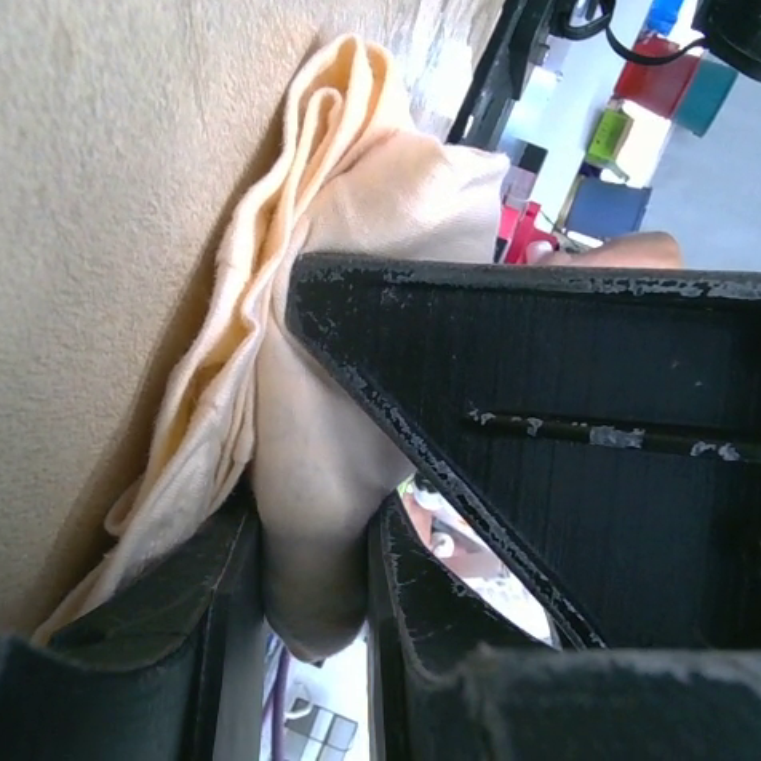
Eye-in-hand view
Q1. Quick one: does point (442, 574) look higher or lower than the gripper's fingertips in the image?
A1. In the image, point (442, 574) appears lower than the gripper's fingertips.

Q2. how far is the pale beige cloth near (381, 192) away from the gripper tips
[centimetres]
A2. Estimated at 6.6 cm.

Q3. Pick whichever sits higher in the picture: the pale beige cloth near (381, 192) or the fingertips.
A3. In the picture, the pale beige cloth near (381, 192) appears higher than the fingertips.

